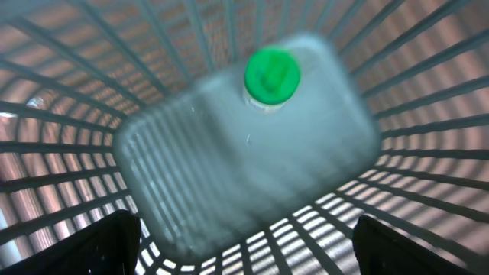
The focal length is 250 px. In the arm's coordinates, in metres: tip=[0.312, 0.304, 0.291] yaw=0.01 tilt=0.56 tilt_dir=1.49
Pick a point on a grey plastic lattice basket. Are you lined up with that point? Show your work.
Grey plastic lattice basket: pixel (101, 57)
Going straight down, the gripper lands at: (234, 180)
Offset right in the picture ≈ -0.124 m
Offset up in the picture ≈ 0.117 m
Picture right, in the arm's axes = (cos(yaw), sin(yaw)) = (cos(0.01), sin(0.01)) = (1.000, 0.010)
Picture up, in the arm's axes = (-sin(yaw), cos(yaw)) = (-0.010, 1.000)
Move = offset right · picture right + offset up · picture up = -0.124 · (1.000, 0.010) + 0.117 · (-0.010, 1.000) = (-0.125, 0.116) m
Target = tip + move = (0.312, 0.304) + (-0.125, 0.116) = (0.187, 0.420) m
Distance to move = √((-0.125)² + 0.116²) = 0.171 m
Lined up (within 0.02 m)? 0.171 ≥ 0.02, so no
